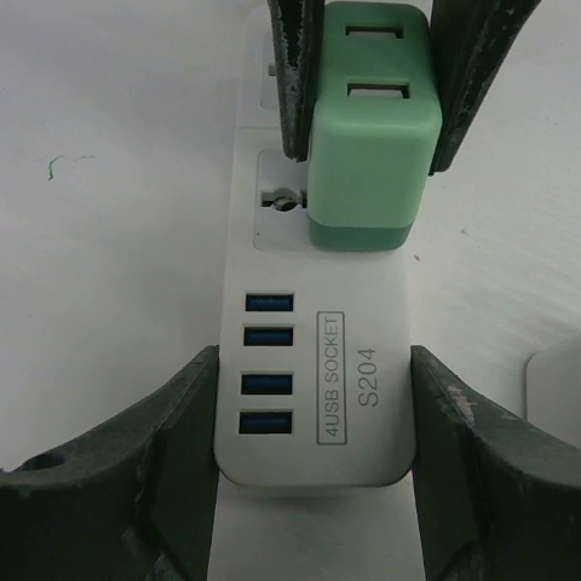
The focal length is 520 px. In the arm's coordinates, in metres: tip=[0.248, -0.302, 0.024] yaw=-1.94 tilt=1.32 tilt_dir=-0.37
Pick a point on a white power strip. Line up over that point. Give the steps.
White power strip: at (315, 404)
Spot straight below the gripper: (318, 357)
Gap right in the picture ≈ -0.001 m
Gap up in the picture ≈ -0.017 m
Picture right, in the arm's axes = (cos(yaw), sin(yaw)) = (cos(-1.94), sin(-1.94)) = (-0.361, -0.933)
Picture up, in the arm's axes = (-sin(yaw), cos(yaw)) = (0.933, -0.361)
Move = gap right · picture right + gap up · picture up = -0.001 · (-0.361, -0.933) + (-0.017) · (0.933, -0.361) = (-0.016, 0.007) m
New position = tip + move = (0.248, -0.302) + (-0.016, 0.007) = (0.232, -0.295) m
Distance to move = √((-0.016)² + 0.007²) = 0.017 m
Already lined up (within 0.02 m)? 0.017 < 0.02, so yes
